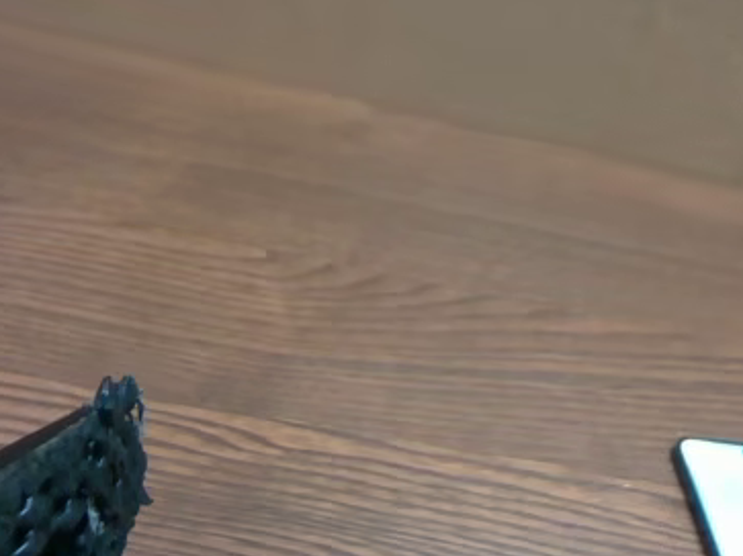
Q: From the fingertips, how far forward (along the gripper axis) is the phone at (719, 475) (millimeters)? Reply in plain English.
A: The approach-axis offset between the TCP and the phone at (719, 475) is 156 mm.
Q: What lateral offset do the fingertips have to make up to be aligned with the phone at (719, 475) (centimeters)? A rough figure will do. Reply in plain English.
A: Taken left-right from the claw, the phone at (719, 475) is located 12 cm right.
